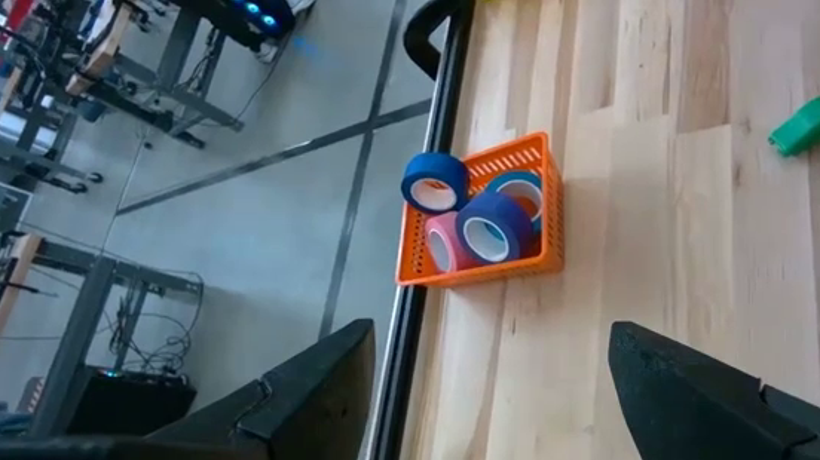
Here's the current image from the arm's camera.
How far is the blue roll near (437, 172) laterally from where the fingertips are? Measure in inches. Roughly is fine.
1 in left, more or less.
How far in front of the end effector tip, along its axis, is the blue roll near (437, 172)? Measure in inches. Roughly is fine.
Roughly 13 in.
